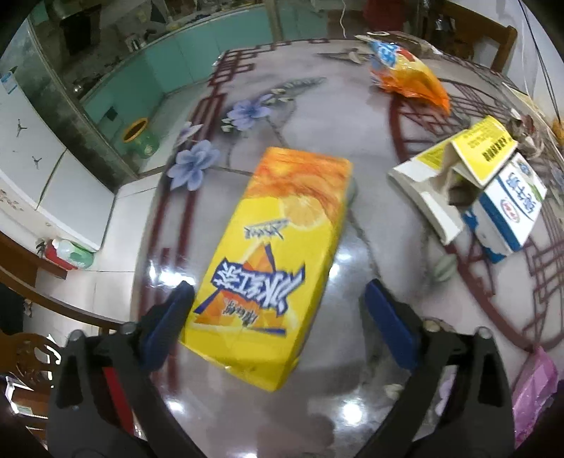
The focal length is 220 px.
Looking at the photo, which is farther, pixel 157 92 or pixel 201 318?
pixel 157 92

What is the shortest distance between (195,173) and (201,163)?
0.040 ft

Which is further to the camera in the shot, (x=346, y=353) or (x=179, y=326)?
(x=346, y=353)

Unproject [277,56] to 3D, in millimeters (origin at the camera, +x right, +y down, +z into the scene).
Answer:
(-6, -301, 313)

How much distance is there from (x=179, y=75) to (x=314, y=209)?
8.691ft

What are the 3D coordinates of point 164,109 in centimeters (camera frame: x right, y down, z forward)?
(-125.9, -120.3, 186.5)

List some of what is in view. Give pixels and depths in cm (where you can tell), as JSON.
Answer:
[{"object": "patterned table", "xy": [317, 105], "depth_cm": 21.4}, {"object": "yellow-orange drink carton", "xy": [274, 253], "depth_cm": 10.4}, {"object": "open white-and-yellow box", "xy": [454, 166], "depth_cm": 11.1}, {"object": "blue-and-white milk carton", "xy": [511, 204]}, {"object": "orange snack bag", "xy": [409, 78], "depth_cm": 16.6}]

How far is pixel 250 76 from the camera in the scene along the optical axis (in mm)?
282

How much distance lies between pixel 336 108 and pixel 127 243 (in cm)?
139.3

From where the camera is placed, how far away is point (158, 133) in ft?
5.326

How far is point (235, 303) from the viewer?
0.311 ft

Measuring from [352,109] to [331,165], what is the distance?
130 millimetres

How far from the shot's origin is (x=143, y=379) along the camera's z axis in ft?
0.127

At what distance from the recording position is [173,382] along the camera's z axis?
0.352 ft

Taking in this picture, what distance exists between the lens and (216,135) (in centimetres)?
21.6

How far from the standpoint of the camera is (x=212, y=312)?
0.308ft

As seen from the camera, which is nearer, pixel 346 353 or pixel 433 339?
pixel 433 339

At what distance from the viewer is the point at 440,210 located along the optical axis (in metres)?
0.128
